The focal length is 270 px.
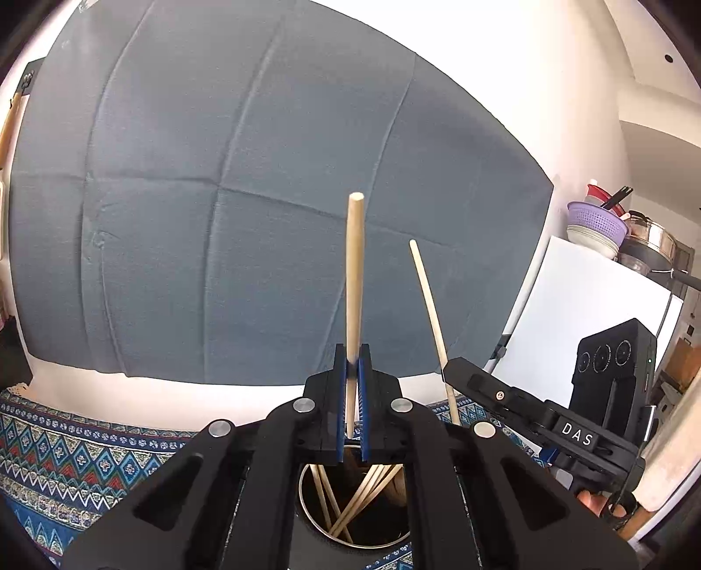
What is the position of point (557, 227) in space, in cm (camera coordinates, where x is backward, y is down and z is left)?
(-69.2, -19.5, -69.5)

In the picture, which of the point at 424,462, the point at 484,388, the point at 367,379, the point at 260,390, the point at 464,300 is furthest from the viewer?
the point at 464,300

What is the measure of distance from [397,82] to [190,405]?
0.615 metres

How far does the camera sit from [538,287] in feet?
2.328

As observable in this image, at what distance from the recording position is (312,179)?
1.100 feet

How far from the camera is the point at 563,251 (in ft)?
2.093

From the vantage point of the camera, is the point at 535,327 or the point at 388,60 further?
the point at 535,327

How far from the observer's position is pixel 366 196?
0.377 m

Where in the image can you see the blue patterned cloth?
(88, 447)

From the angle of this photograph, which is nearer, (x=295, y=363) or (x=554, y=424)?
(x=554, y=424)

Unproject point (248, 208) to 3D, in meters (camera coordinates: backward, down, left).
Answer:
(-0.314, -0.097, 0.127)

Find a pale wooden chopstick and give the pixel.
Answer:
(353, 281)

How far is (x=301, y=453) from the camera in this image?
6.8 centimetres

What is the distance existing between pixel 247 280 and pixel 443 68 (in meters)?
0.479

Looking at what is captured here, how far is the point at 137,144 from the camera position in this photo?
0.706ft

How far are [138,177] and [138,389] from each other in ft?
1.080

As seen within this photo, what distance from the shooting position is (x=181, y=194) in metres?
0.268

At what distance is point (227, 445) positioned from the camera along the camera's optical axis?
0.061 metres

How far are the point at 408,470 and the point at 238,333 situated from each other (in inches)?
14.22
